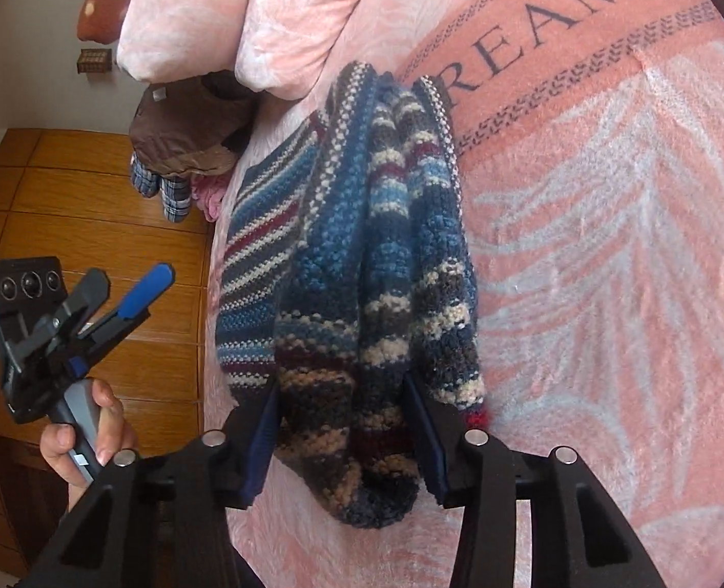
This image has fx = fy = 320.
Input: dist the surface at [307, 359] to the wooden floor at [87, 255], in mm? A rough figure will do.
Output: Approx. 2216 mm
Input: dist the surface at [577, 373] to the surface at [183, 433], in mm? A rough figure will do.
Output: Approx. 2082 mm
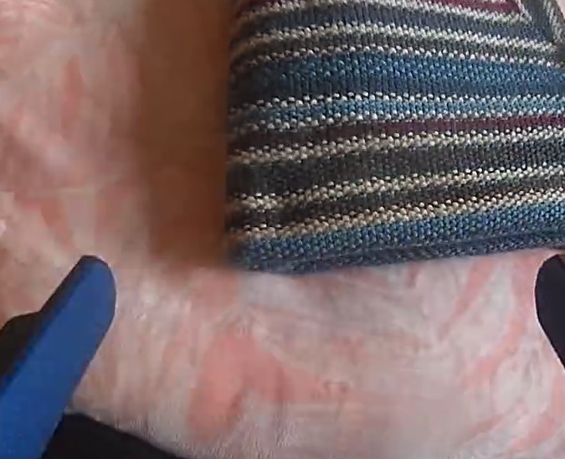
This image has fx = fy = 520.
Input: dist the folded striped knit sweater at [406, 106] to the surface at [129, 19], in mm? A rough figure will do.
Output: Approx. 228 mm
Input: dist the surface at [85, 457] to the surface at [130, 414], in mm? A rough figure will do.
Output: Approx. 40 mm
